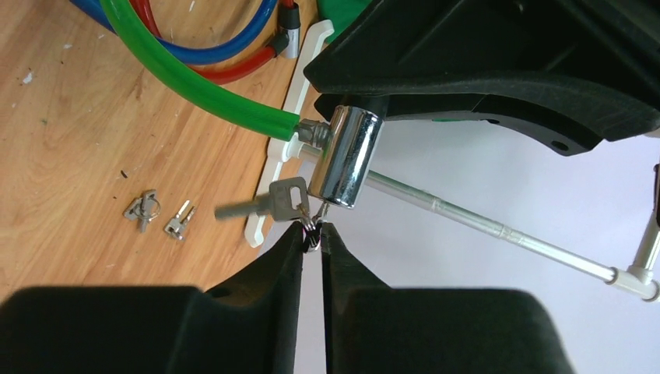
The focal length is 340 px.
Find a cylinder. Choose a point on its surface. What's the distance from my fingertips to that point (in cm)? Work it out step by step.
Where the fingertips would meet: pixel (313, 229), depth ≈ 14.9 cm
Cylinder: pixel (342, 165), depth ≈ 13.2 cm
Ahead = object depth - fingertip depth = 13.2 - 14.9 = -1.7 cm
Right of the fingertips ≈ 1.2 cm
Down from the fingertips ≈ -2.7 cm
Distance = √(ahead² + right² + down²) = √((-1.7)² + 1.2² + (-2.7)²) = 3.4 cm
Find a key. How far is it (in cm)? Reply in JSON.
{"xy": [273, 202], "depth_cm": 13.8}
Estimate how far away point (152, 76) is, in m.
0.25
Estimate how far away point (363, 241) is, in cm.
69.8
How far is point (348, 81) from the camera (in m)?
0.13
